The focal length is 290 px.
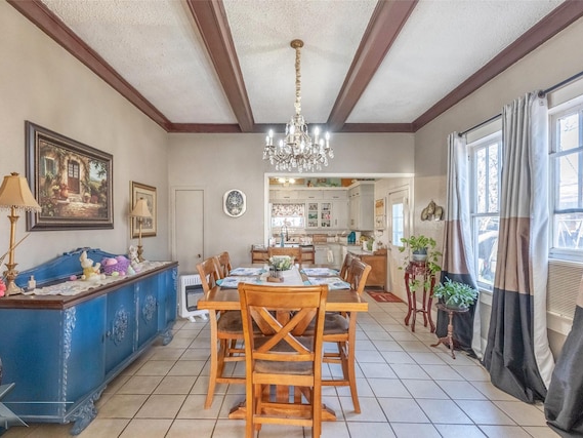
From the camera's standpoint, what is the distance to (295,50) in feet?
8.15

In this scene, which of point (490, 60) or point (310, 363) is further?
point (490, 60)

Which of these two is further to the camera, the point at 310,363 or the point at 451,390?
the point at 451,390

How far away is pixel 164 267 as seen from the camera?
3026mm

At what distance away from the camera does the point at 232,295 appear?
2080 millimetres

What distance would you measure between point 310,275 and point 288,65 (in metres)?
1.95

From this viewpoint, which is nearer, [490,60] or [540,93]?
[540,93]

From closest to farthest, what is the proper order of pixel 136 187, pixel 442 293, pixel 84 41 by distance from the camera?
pixel 84 41 → pixel 442 293 → pixel 136 187

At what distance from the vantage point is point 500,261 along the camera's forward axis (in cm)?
241

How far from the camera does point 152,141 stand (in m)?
3.96

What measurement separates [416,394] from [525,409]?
0.71 meters

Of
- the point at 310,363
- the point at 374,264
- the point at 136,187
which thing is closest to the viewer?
the point at 310,363

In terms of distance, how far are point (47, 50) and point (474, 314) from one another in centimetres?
430

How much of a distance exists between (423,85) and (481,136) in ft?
2.64

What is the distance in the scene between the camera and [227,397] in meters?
2.21

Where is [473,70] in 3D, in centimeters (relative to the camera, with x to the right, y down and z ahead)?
(176, -143, 281)

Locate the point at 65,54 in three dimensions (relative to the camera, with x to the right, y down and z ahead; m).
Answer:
(-1.80, -1.30, 2.36)

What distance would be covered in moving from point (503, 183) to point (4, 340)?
3.63m

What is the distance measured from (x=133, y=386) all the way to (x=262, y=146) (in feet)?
11.2

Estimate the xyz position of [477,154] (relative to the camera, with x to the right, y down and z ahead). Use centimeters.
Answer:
(201, -69, 314)

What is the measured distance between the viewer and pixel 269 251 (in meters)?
3.88

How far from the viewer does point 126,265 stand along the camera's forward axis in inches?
98.8

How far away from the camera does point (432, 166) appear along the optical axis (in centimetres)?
391
